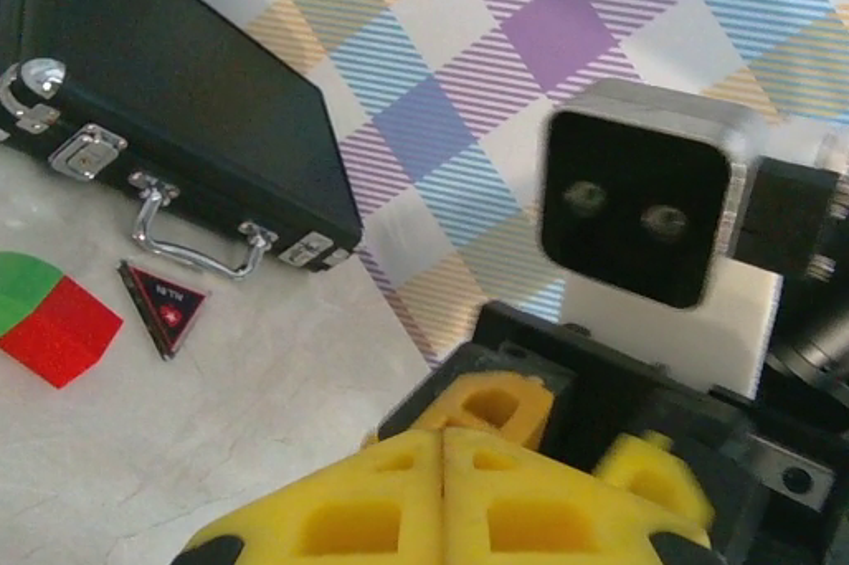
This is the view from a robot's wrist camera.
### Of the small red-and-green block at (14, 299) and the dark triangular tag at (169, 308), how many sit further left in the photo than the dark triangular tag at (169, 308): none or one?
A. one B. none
A

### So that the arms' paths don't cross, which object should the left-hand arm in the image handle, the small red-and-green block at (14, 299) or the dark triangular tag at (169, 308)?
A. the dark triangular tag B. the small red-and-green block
B

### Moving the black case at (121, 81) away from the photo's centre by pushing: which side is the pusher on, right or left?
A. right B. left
A

